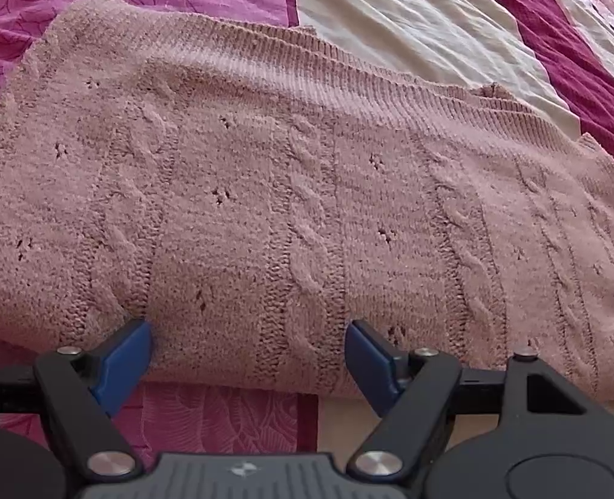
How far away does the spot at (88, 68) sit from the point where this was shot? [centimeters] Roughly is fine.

About 21 centimeters from the camera.

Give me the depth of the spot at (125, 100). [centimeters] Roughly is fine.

Maybe 20 centimeters.

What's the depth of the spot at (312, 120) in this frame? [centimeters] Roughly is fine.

23 centimeters, roughly.

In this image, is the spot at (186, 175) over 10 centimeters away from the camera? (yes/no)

yes

